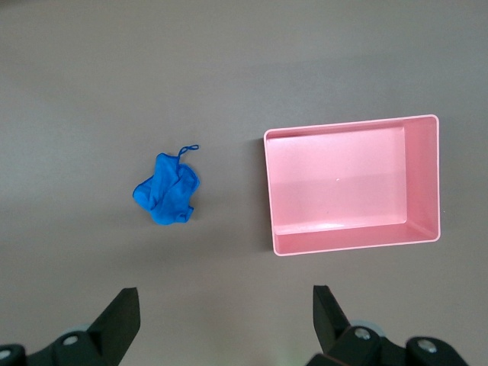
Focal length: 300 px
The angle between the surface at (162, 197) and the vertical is 83 deg.
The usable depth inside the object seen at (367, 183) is 0.085 metres.
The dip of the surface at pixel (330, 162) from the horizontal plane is 0 deg.
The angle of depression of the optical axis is 82 deg.
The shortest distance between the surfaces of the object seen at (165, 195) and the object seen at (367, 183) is 0.143 metres.
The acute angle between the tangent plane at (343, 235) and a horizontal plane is 83 deg.
